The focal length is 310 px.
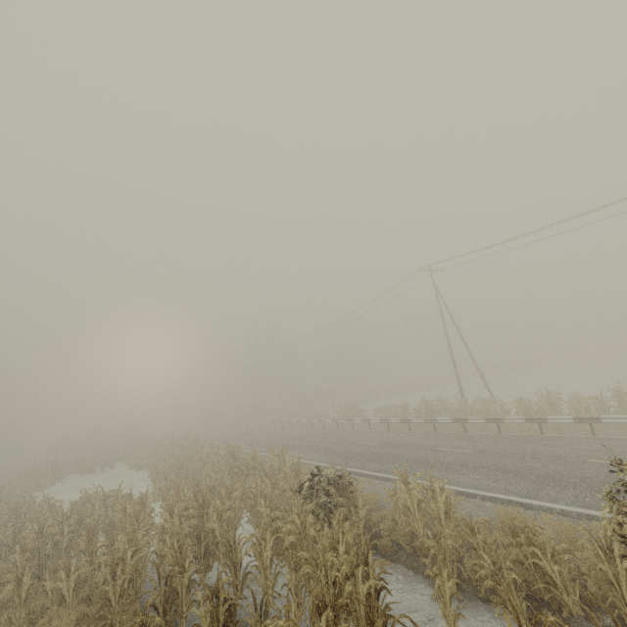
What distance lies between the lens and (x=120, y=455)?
33.8 m

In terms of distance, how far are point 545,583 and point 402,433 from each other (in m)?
15.3

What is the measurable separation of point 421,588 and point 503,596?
2.12 meters

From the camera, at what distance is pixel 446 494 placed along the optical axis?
7.70 meters

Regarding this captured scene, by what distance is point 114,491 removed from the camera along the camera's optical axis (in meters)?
14.5

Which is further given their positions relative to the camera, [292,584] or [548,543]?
[292,584]

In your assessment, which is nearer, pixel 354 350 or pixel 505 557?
pixel 505 557

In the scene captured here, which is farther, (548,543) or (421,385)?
(421,385)

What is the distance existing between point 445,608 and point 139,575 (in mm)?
7393

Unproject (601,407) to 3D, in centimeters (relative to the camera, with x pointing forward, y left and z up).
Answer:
(1659, -1522, -495)

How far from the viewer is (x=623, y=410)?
48.5 feet

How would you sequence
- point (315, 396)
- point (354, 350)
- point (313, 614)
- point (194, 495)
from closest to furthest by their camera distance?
point (313, 614)
point (194, 495)
point (315, 396)
point (354, 350)

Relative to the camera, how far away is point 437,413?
21.7 meters

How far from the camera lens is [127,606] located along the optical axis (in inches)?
295

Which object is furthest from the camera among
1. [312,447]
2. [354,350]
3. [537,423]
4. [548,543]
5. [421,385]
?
[354,350]

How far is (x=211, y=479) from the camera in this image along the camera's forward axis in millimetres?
14570
